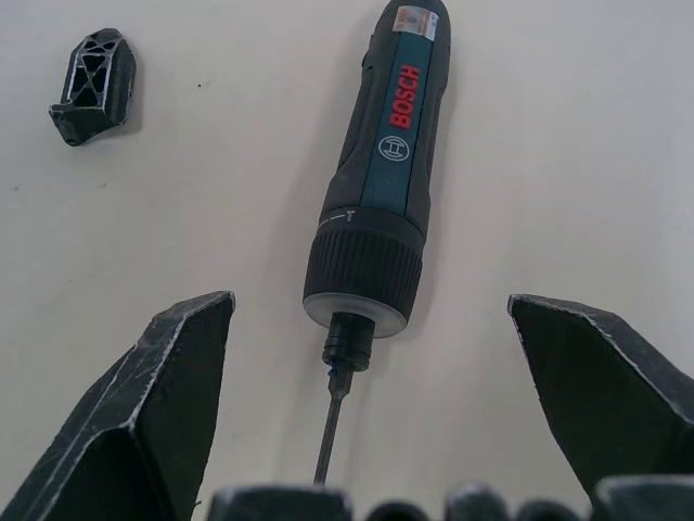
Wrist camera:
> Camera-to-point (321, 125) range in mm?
about 192 mm
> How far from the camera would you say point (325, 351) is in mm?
about 131 mm
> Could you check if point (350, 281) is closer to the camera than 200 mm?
yes
